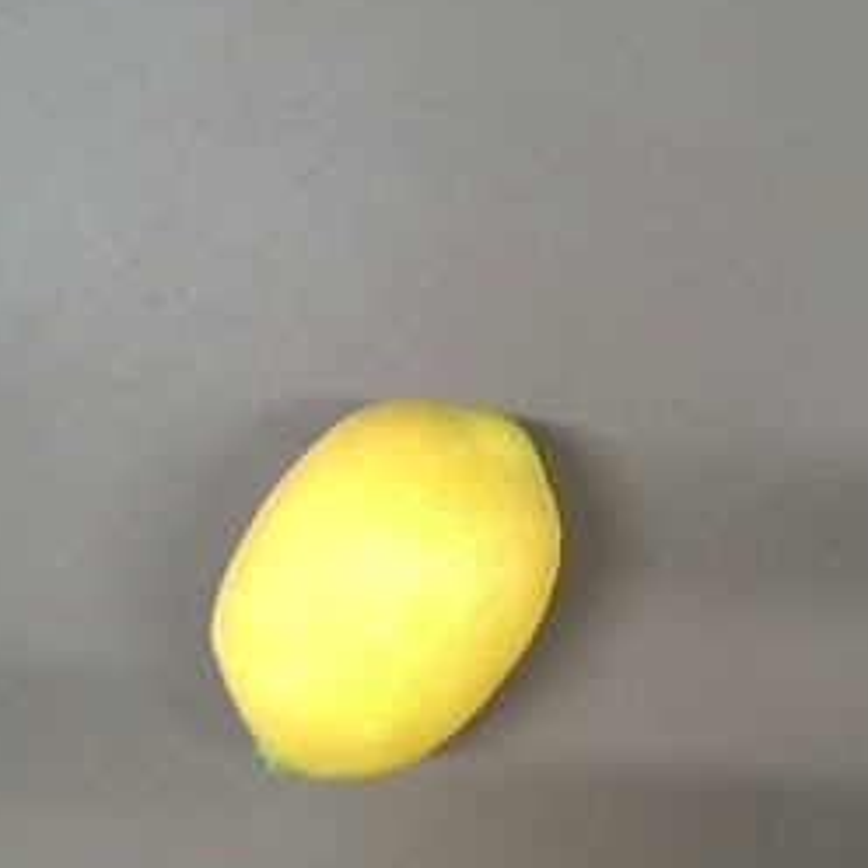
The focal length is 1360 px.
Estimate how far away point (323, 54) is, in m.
0.304
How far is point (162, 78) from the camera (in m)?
0.305
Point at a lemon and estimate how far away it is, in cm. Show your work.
Position in the image: (386, 582)
Edge pixels: (263, 750), (511, 420)
Size in the image = √((511 − 263)² + (750 − 420)²) = 413 px
True size ≈ 8.6 cm
Distance = focal length × true size / size in the image = 1360 × 8.6 / 413 = 28.3 cm
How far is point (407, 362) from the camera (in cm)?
31.3
